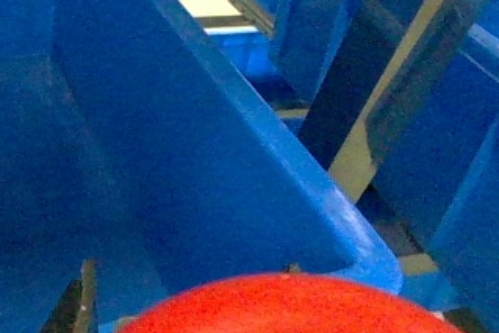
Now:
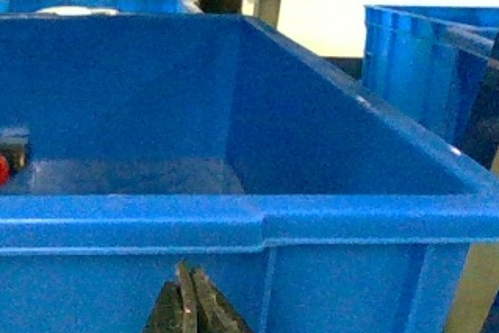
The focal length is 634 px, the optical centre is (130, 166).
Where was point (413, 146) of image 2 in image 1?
[277, 165]
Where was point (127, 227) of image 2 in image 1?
out of view
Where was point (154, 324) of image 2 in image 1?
on the gripper
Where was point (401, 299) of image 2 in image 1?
out of view
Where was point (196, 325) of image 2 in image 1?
on the gripper
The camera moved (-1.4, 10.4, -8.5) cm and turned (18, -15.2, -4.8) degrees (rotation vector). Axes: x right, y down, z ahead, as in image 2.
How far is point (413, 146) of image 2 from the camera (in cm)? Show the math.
In image 1: (277, 165)
Lens distortion: small
Without the rotation = (277, 165) rotated by (-18, 15.2, 4.8) degrees = (477, 406)
Disparity in y = 406 - 146 = 260 px
Pixels from centre = 406 - 166 = 240 px
Depth = (focal length * move down - pixels from centre * move ahead) / disparity = (634 * 10.4 - 240 * (-8.5)) / 260 = (6593.6 - (-2040)) / 260 = 8633.6 / 260 = 33.2 cm
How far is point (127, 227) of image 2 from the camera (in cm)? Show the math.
In image 1: out of view, so can't triangulate
Estimated depth: about 24.1 cm
